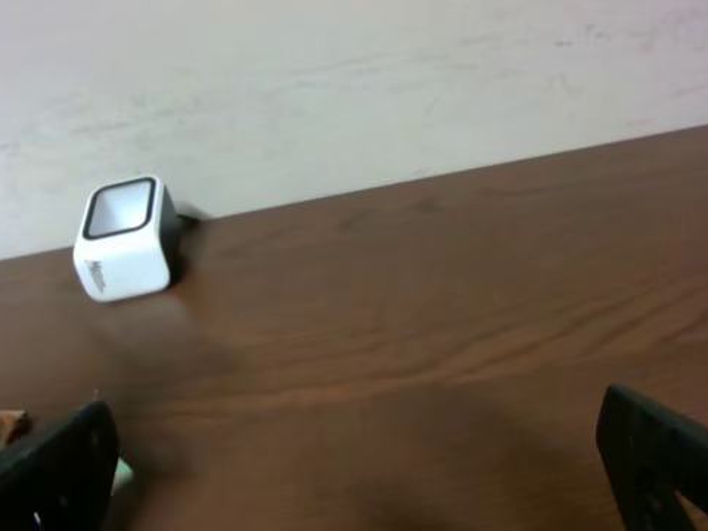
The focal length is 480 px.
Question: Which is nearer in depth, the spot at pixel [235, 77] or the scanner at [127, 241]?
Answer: The scanner at [127, 241]

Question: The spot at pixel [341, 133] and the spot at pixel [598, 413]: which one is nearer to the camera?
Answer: The spot at pixel [598, 413]

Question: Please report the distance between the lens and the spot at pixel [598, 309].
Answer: 351 mm

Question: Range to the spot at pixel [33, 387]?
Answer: 386 mm

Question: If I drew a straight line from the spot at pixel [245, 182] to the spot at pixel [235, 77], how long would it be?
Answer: 123 mm

